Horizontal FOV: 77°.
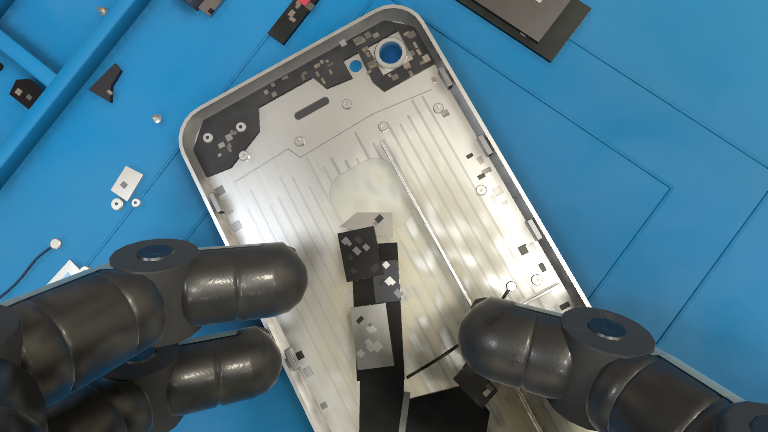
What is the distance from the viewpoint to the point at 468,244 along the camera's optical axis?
5.17 inches

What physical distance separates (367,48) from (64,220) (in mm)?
103

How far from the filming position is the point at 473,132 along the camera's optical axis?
134mm

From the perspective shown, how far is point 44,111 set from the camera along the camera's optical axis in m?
0.143

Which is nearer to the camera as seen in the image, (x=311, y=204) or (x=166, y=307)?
(x=166, y=307)

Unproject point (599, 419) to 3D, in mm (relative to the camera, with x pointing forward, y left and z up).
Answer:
(91, -40, -38)

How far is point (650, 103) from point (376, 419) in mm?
113

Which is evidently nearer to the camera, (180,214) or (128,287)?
(128,287)

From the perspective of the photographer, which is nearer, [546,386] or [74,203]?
[546,386]

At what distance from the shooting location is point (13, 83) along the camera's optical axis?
150mm

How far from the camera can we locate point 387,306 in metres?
0.130

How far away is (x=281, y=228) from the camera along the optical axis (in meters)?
0.136

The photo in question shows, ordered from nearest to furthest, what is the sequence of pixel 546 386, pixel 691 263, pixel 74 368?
pixel 74 368 → pixel 546 386 → pixel 691 263

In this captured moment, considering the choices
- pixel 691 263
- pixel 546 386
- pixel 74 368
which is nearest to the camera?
pixel 74 368

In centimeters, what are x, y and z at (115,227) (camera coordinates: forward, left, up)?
(14.2, 7.9, -0.3)

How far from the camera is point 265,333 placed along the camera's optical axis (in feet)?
0.376

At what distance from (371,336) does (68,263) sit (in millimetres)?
92

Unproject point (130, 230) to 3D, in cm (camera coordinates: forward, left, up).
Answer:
(14.1, 7.4, -0.4)

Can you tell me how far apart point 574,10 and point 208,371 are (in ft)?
0.434

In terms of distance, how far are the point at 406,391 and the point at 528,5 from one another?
0.365ft

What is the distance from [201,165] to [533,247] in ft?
0.315

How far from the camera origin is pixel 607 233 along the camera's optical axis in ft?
0.424

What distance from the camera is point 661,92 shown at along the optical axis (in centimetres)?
13.2
